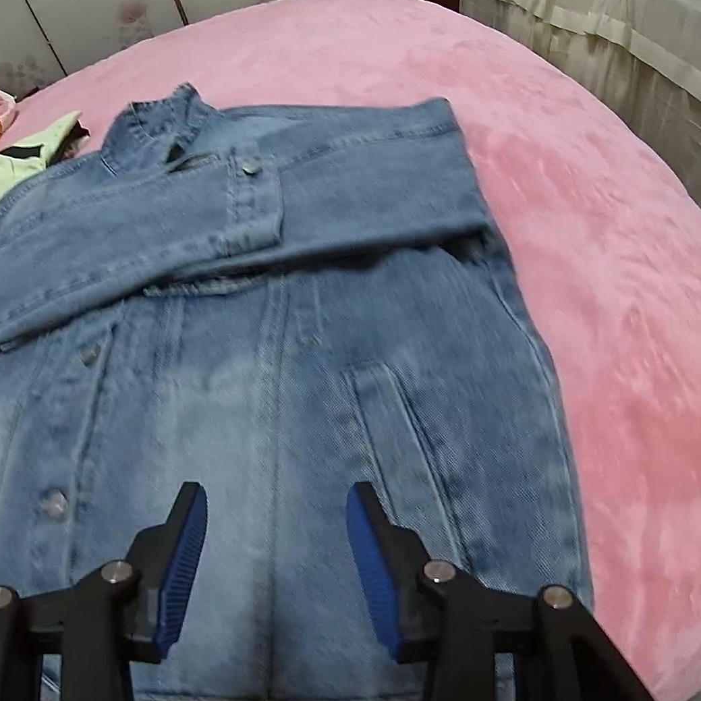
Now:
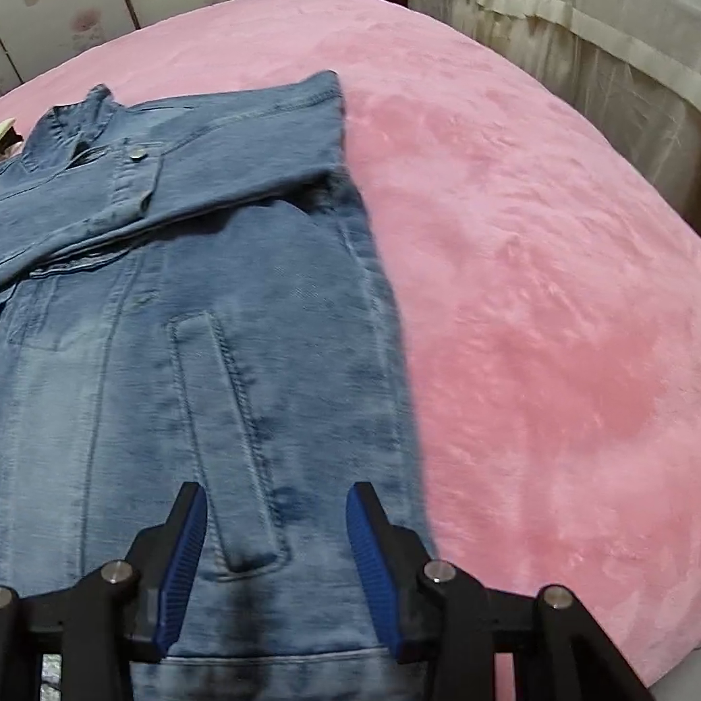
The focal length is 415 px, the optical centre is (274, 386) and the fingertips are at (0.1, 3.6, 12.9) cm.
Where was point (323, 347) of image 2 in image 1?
[512, 416]
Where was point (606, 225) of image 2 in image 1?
[700, 293]
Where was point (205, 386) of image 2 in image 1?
[394, 445]
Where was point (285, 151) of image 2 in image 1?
[425, 189]
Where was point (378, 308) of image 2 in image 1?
[548, 378]
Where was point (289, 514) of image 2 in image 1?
[479, 565]
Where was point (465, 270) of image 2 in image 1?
[599, 336]
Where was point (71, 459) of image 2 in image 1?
[246, 515]
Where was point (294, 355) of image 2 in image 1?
[482, 420]
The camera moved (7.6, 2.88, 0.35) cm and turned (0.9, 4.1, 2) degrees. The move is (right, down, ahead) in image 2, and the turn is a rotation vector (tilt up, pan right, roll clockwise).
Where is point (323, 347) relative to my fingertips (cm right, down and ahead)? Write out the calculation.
Same point in image 1: (512, 416)
Lens distortion: too large to triangulate
Depth ~ 17.6 cm
Right of the camera = (x - centre x) * depth / focal length = (323 - 274) * 17.6 / 415 = 2.1 cm
Down from the camera = (y - centre y) * depth / focal length = (347 - 386) * 17.6 / 415 = -1.7 cm
Offset = (right, down, depth) - fingertips = (2.1, -1.7, 17.6) - (0.1, 3.6, 12.9) = (2.0, -5.3, 4.7) cm
Between the fingers? no
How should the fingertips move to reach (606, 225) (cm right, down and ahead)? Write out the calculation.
Same point in image 1: (700, 293)
Lens distortion: large, but it mostly cancels out here
With the camera's turn undone = (700, 293) rotated by (-0.9, -4.1, -2) degrees = (639, 292)
Disparity in y = 292 - 225 = 67 px
Pixels from centre = 292 - 386 = -94 px
Depth = (focal length * move down - pixels from centre * move ahead) / disparity = (415 * 2.88 - (-94) * 0.35) / 67 = (1195.2 - (-32.9)) / 67 = 1228.1 / 67 = 18.3 cm
Right of the camera ~ 21.0 cm
Down from the camera ~ -10.1 cm
Offset = (right, down, depth) - fingertips = (21.0, -10.1, 18.3) - (0.1, 3.6, 12.9) = (20.9, -13.7, 5.4) cm
Between the fingers? no
